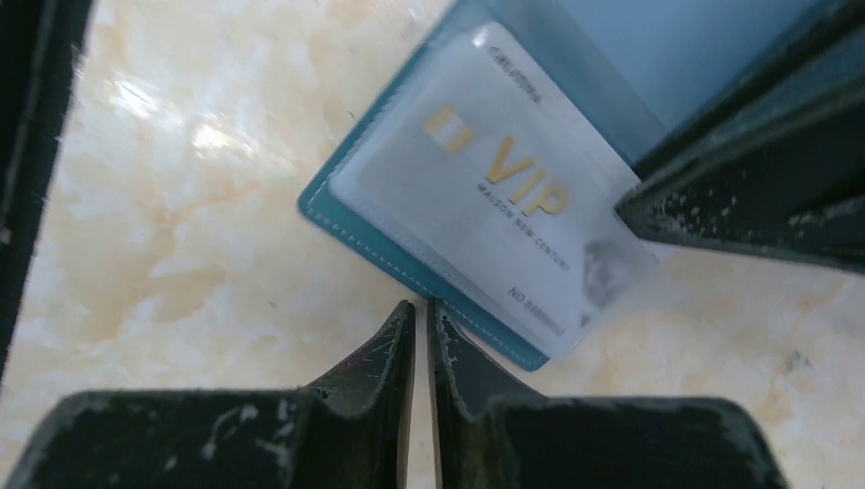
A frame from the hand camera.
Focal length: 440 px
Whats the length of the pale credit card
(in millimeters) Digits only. 88
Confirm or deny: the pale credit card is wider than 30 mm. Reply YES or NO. YES
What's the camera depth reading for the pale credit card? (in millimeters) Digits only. 119
